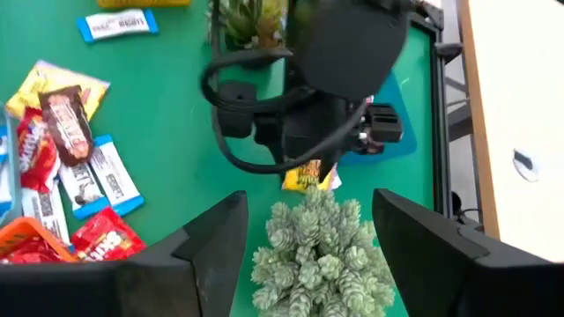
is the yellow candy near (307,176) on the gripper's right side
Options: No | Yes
Yes
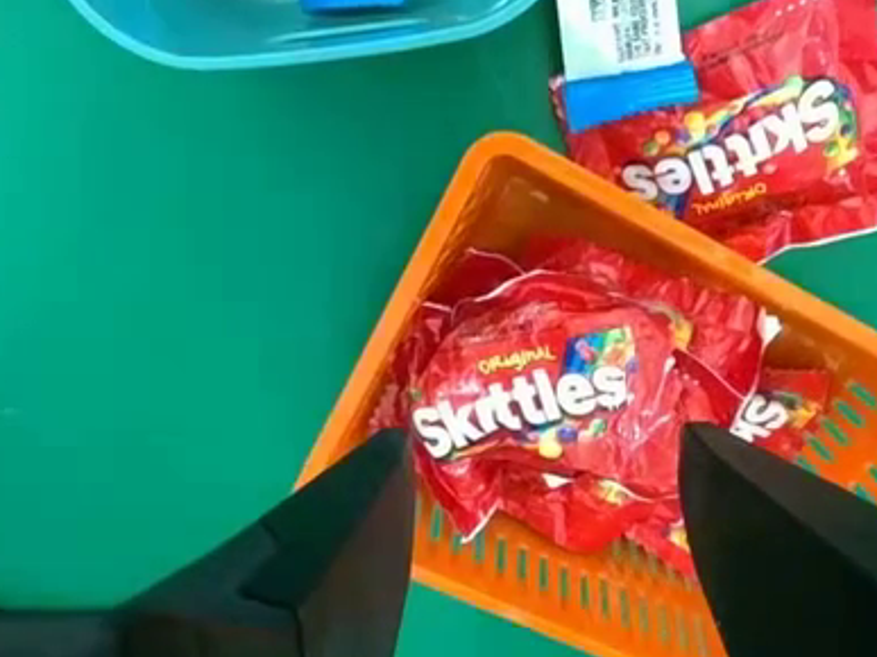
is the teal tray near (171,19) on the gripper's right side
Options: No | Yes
No
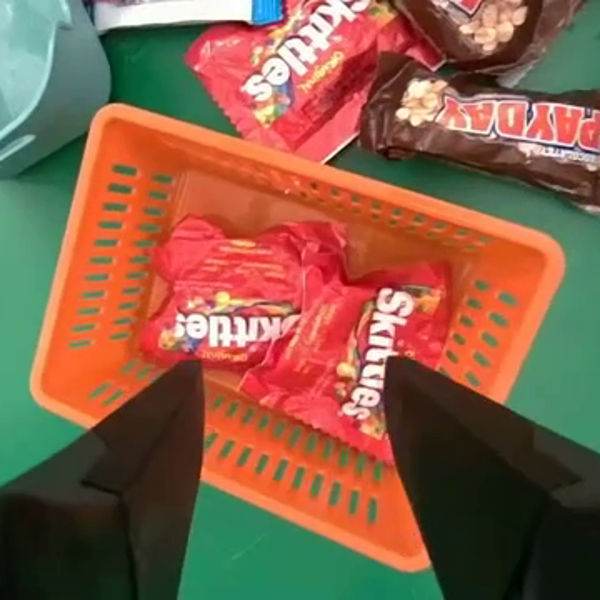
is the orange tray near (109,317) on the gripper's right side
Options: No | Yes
No
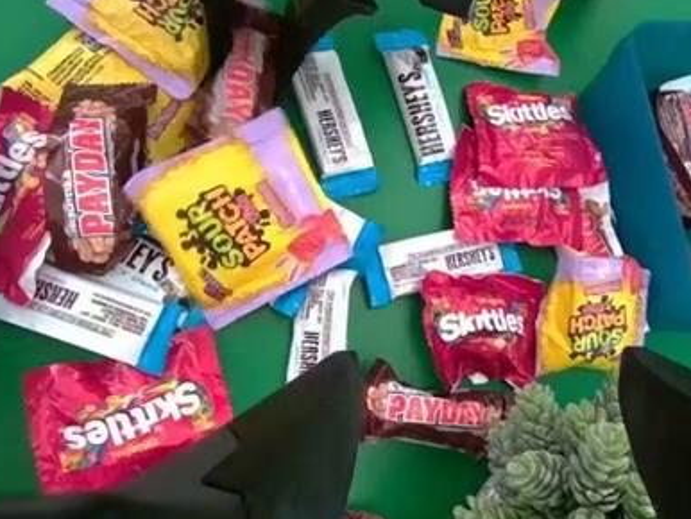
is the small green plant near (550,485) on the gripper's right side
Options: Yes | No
Yes
